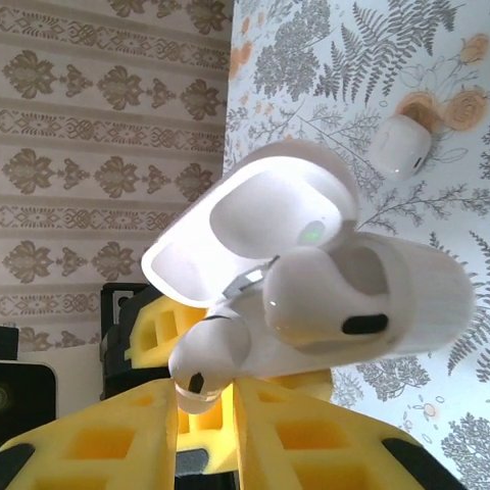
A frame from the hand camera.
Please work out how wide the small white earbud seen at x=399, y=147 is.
approximately 4.3 cm

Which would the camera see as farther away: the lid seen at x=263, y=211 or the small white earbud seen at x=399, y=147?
the small white earbud

